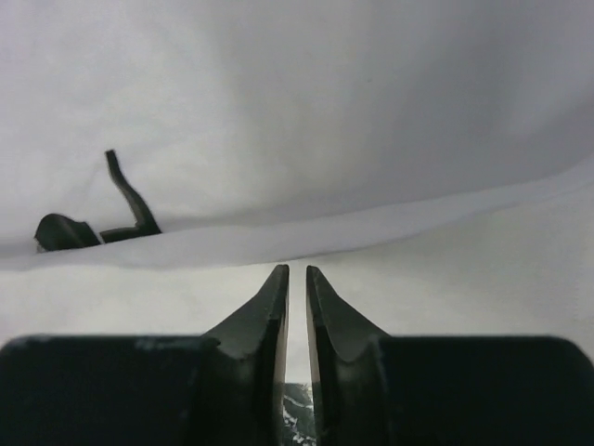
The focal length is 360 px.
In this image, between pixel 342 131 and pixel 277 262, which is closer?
pixel 342 131

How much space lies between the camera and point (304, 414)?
0.738ft

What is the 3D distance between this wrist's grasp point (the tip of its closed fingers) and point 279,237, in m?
0.02

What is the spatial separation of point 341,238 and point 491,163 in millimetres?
62

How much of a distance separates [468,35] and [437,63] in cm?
1.1

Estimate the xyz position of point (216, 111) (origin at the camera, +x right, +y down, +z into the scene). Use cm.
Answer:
(-3.3, -4.5, 14.2)

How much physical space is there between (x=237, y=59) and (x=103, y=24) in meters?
0.06

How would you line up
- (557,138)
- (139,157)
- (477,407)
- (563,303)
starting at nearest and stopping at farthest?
(477,407) → (557,138) → (563,303) → (139,157)

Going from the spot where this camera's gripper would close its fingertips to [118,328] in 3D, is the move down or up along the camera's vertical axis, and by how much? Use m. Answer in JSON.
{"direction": "down", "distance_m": 0.047}

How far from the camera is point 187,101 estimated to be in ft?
0.47

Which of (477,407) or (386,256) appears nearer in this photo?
(477,407)

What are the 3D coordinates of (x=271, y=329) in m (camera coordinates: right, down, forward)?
(-0.007, 0.024, 0.086)

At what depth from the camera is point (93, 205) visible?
0.19 meters

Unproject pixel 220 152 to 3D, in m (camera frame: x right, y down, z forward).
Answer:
(-0.033, -0.030, 0.150)

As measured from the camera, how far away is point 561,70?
10.3 cm

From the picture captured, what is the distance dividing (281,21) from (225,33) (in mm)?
21

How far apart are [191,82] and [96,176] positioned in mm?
76

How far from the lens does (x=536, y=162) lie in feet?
0.38

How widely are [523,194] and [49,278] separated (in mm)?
263

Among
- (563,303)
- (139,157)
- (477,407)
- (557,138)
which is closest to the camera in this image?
(477,407)

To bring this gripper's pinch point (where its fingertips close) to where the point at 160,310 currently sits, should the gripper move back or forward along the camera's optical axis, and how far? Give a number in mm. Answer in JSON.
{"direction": "forward", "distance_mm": 64}

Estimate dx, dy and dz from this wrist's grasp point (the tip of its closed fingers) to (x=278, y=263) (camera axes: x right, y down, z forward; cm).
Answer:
(-0.8, -0.3, 1.8)

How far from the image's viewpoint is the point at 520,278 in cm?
13.8

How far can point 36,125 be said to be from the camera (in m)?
0.17

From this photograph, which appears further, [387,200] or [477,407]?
[387,200]

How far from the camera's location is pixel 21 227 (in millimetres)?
215

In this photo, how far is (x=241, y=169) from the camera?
15.0 cm
